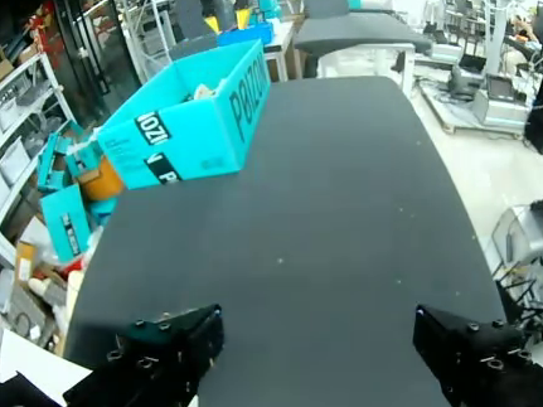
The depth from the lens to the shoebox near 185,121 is 415 millimetres.
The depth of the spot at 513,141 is 1381 millimetres.
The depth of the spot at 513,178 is 1170 millimetres.
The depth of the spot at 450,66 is 2280 millimetres.
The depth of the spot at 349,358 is 243 millimetres.
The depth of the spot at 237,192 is 459 millimetres.
